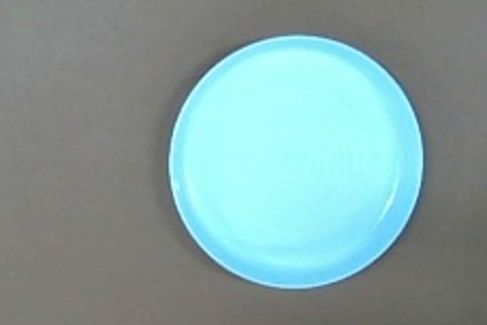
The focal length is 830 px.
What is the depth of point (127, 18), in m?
0.615
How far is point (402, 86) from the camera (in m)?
0.619
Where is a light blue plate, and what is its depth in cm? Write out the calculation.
Pixel: (297, 142)
Endpoints: (169, 162), (421, 162)
Size in the image = 421 - 169 = 252 px
Real size: about 18.6 cm
Depth = focal length * real size / size in the image = 830 * 18.6 / 252 = 61.3 cm
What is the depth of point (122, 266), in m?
0.638
